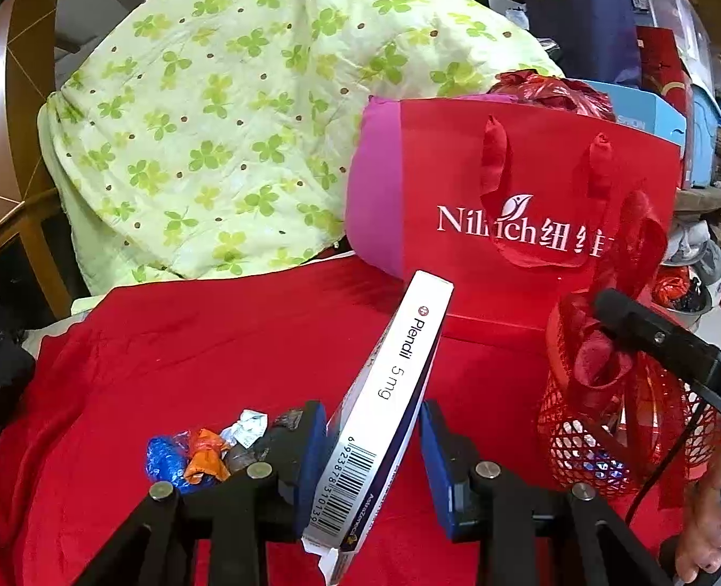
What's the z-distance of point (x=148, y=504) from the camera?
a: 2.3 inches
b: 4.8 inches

a

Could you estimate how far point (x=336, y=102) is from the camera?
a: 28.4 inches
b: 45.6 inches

a

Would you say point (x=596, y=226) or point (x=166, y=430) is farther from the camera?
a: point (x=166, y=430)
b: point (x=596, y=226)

a

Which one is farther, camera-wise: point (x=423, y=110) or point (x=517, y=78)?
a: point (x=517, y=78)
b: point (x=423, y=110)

a

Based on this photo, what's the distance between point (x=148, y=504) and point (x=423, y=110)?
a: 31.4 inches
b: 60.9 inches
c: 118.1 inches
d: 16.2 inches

d

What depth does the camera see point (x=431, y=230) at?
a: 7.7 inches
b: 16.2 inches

b

